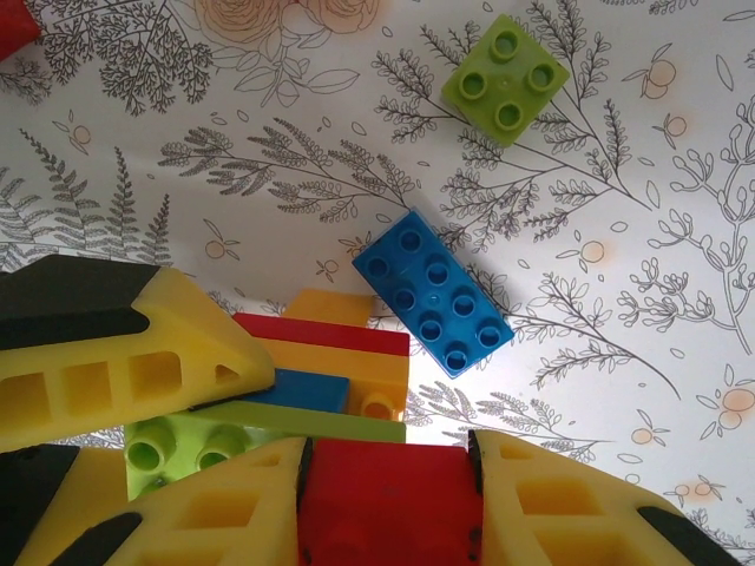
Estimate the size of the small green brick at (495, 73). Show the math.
True size ≈ 3.1 cm
Opposite edges: (471, 53), (539, 111)
Apparent size = √((539 − 471)² + (111 − 53)²) = 89 px
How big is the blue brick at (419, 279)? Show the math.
True size ≈ 6.2 cm
Opposite edges: (382, 236), (484, 357)
Apparent size = √((484 − 382)² + (357 − 236)²) = 158 px
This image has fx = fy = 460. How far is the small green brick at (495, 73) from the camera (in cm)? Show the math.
Depth = focal length × true size ÷ apparent size = 460 × 3.1 ÷ 89 = 16.0 cm
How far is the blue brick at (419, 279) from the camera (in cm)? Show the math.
Depth = focal length × true size ÷ apparent size = 460 × 6.2 ÷ 158 = 18.1 cm
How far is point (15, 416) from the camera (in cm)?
8.5
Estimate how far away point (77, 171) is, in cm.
19.9
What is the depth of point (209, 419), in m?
0.101
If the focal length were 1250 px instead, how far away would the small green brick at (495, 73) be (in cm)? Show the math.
Depth = focal length × true size ÷ apparent size = 1250 × 3.1 ÷ 89 = 43.5 cm
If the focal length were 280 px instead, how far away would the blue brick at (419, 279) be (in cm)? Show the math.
Depth = focal length × true size ÷ apparent size = 280 × 6.2 ÷ 158 = 11.0 cm
